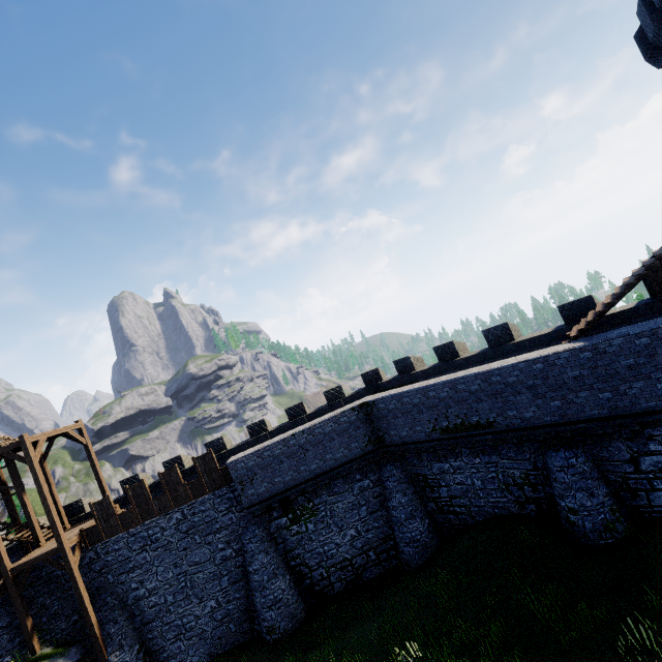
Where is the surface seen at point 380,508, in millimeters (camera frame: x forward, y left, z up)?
(18406, -2732, -9865)

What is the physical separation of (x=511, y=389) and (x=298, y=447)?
36.1 feet

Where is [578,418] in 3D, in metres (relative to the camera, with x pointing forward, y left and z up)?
(11.89, -8.90, -3.14)

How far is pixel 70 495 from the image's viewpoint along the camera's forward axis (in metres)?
73.6

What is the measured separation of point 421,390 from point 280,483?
30.0 ft

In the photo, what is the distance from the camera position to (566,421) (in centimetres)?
1215

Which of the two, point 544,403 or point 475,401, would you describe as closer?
point 544,403

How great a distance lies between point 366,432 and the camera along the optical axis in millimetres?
18188

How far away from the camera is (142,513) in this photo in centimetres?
1812

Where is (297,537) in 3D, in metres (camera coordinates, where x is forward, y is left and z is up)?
(18.23, 1.85, -11.37)

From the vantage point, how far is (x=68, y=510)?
21.7 metres

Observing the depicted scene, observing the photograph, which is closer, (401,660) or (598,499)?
(401,660)

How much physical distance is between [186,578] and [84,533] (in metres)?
6.09

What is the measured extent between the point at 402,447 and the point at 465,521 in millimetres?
4562

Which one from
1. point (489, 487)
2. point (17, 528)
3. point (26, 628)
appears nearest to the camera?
point (489, 487)

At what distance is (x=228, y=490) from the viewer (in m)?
18.3

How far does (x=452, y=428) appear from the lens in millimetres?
15195

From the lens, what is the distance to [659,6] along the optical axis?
33.4ft

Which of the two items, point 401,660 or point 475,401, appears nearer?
point 401,660

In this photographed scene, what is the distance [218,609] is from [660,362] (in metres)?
22.8

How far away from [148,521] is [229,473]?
505 centimetres

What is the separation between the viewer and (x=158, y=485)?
71.0 ft

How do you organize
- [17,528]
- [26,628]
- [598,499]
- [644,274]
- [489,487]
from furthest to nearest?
[17,528] > [26,628] > [489,487] > [598,499] > [644,274]
